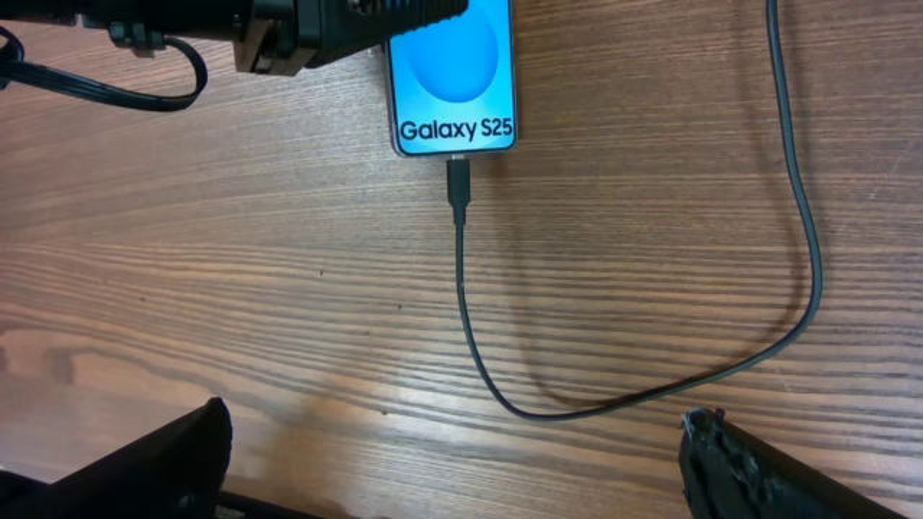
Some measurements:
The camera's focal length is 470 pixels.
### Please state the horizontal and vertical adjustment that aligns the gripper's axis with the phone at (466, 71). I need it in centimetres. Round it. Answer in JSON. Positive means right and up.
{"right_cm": 0, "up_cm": 6}

